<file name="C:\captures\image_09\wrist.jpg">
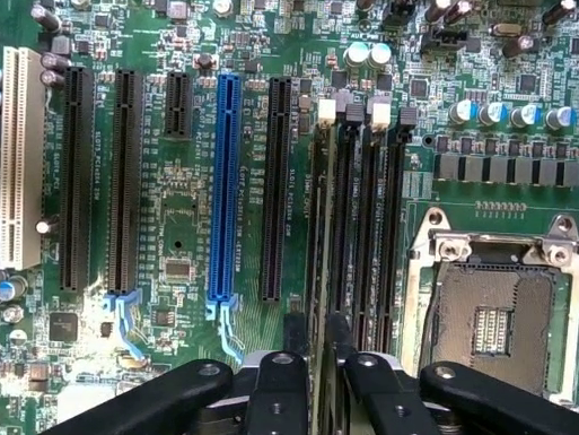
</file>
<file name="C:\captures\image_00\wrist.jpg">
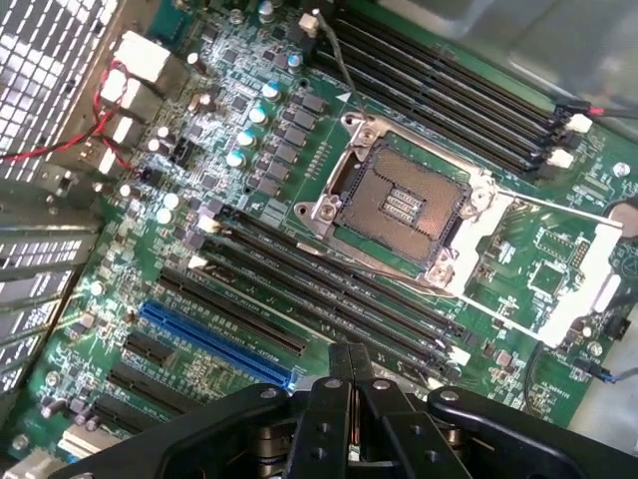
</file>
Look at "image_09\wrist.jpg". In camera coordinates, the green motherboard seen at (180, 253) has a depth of 7.2 inches.
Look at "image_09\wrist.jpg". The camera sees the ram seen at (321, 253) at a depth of 7.2 inches.
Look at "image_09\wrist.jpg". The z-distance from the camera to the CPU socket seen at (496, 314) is 7.4 inches.
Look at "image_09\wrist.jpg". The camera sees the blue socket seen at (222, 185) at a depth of 6.8 inches.
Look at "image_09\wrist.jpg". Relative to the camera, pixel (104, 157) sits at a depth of 7.0 inches.
